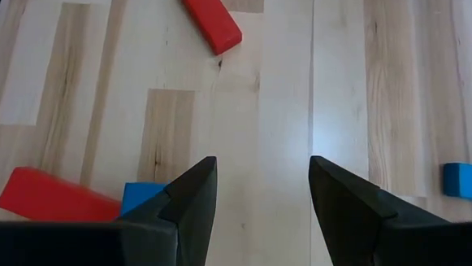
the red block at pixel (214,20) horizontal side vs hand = left
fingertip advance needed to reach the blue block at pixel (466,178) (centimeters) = 6.3
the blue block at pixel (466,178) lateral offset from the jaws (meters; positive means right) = +0.151
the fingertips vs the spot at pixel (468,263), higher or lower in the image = higher
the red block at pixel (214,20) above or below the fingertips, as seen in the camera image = above
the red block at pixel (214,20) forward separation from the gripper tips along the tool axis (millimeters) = 129
